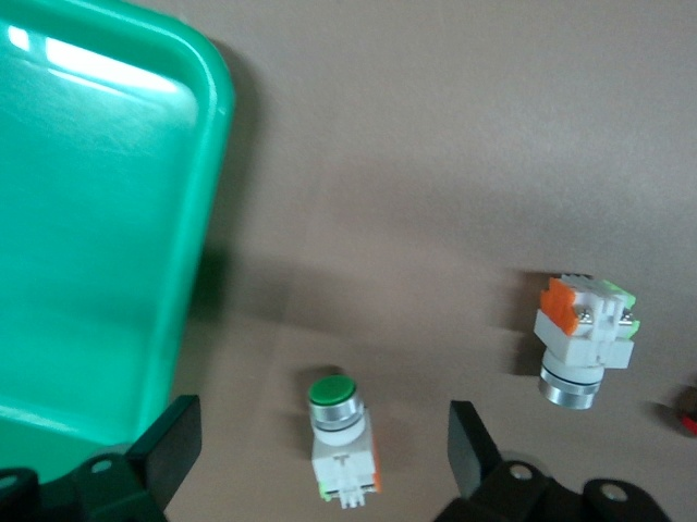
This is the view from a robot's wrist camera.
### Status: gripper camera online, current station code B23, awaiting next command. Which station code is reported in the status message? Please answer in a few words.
Station code B23.

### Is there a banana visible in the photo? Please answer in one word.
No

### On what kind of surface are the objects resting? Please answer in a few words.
A plain greyish-beige surface.

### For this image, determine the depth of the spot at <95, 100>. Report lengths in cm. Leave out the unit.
19.2

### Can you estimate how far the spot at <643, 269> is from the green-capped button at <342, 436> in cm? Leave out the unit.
17.7

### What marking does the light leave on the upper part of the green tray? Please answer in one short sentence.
Bright white streaks of reflected light appear on its glossy surface.

